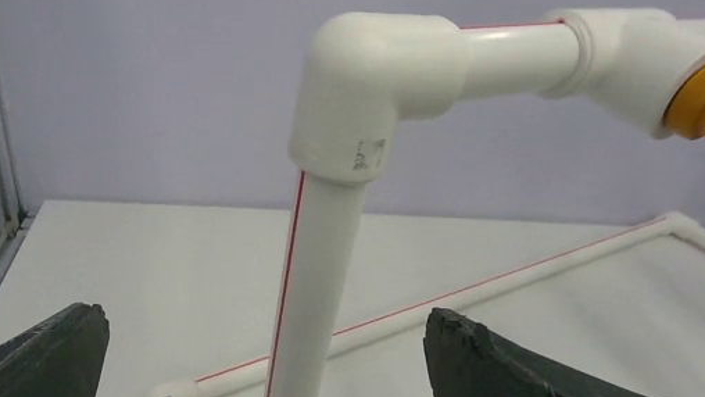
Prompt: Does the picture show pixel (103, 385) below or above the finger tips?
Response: below

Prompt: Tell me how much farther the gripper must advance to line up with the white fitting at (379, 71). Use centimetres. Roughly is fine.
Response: roughly 6 cm

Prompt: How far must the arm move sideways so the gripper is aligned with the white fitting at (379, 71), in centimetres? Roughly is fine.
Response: 3 cm right

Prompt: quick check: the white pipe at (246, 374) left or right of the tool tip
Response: left

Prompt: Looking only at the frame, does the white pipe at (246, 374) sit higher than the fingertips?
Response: no

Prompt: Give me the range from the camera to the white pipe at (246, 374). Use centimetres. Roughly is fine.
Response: roughly 53 cm

